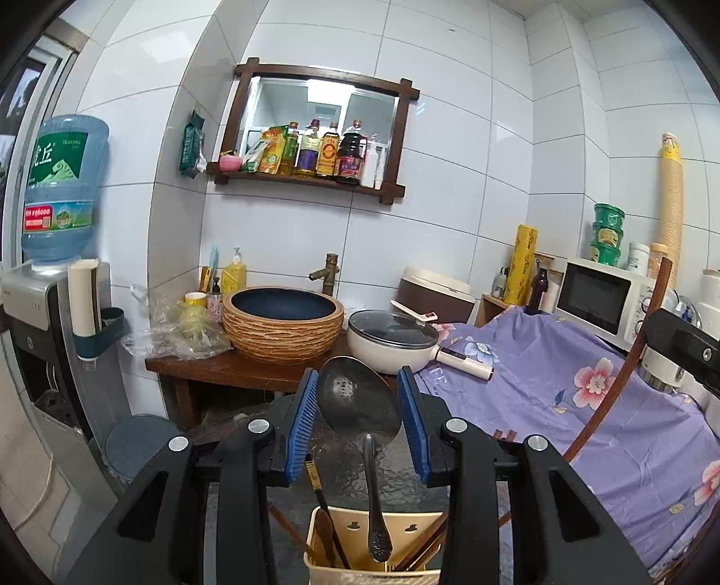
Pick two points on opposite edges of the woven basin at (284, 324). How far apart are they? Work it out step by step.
Actual size ≈ 34.7 cm
Edges: (223, 325), (342, 325)
Apparent size = 342 - 223 = 119 px
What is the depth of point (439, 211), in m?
1.114
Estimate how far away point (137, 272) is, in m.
0.591
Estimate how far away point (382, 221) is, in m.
1.084
